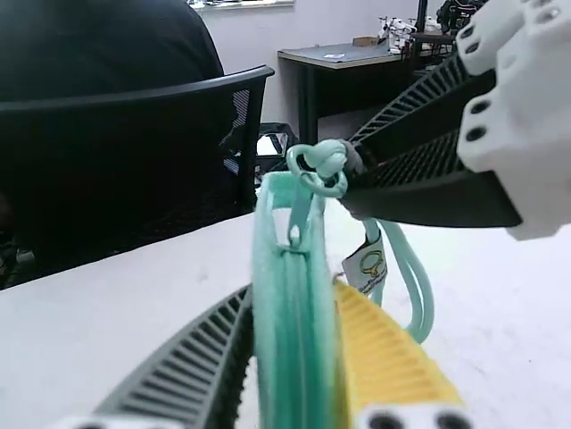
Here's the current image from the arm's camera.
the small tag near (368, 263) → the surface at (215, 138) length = 584 millimetres.
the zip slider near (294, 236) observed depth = 135 millimetres.
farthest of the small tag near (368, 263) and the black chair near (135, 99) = The black chair.
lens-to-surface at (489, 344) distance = 336 millimetres.
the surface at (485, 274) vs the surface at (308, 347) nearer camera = The surface at (308, 347).
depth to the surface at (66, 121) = 558 millimetres.
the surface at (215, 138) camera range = 726 millimetres.
